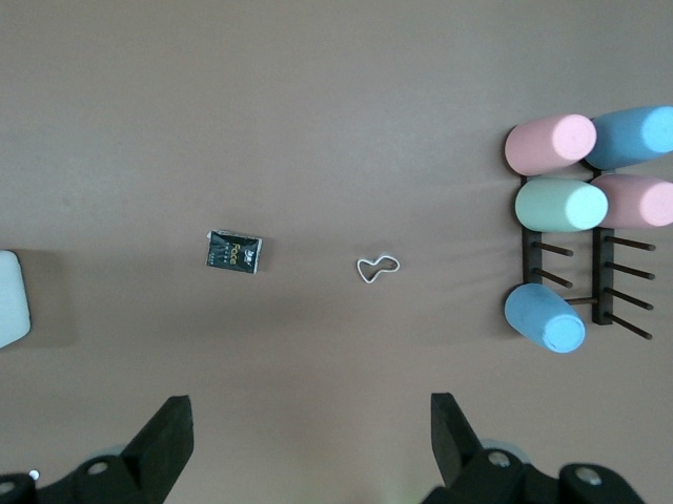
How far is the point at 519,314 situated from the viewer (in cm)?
57.7

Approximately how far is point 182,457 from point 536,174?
1.874 feet

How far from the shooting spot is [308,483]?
0.687m

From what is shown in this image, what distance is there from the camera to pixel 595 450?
66.9cm

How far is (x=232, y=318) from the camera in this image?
0.640 m

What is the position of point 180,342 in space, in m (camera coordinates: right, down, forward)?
(-0.254, 0.143, 0.648)

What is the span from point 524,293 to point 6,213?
31.00 inches

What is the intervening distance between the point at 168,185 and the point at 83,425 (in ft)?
1.424

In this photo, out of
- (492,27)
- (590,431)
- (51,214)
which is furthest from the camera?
(590,431)

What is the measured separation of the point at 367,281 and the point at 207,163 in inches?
11.72

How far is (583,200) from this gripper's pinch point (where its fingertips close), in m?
0.452

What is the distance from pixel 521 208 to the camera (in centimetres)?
58.3

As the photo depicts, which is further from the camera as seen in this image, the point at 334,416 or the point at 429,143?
the point at 334,416

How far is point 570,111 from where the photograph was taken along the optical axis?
579 mm

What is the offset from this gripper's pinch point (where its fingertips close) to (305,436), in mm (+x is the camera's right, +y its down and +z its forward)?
(-45, 244, 509)

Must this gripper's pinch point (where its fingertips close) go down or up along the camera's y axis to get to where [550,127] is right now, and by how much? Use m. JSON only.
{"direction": "up", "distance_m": 0.210}

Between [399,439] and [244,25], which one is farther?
[399,439]

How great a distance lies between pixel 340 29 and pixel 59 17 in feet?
1.298

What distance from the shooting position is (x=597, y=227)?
598 millimetres

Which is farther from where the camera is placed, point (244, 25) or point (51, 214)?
point (51, 214)

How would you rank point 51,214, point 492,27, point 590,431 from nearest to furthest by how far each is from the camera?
point 492,27 < point 51,214 < point 590,431

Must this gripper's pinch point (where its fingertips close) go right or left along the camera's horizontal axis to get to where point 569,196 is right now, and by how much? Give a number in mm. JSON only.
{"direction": "right", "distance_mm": 287}

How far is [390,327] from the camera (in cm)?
63.8

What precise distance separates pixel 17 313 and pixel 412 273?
601 mm

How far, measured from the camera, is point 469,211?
60.6cm

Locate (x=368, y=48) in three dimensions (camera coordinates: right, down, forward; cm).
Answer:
(4.1, -28.9, 56.9)

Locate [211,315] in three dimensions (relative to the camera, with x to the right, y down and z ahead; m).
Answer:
(-0.200, 0.098, 0.640)
